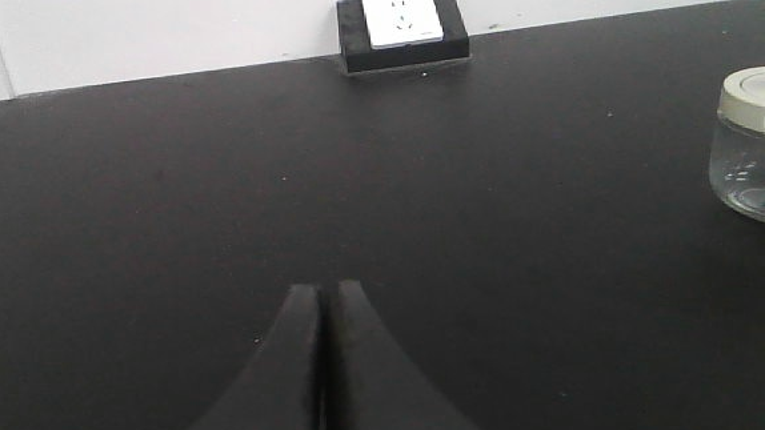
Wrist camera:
Input: From the wrist camera, does the cream-white lid show up left or right of the gripper? Return JSON.
Output: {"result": "right"}
Input: Along the gripper's forward direction, how far do the fingertips have left to the cream-white lid? Answer in centimetres. Return JSON.
Output: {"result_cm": 27.3}
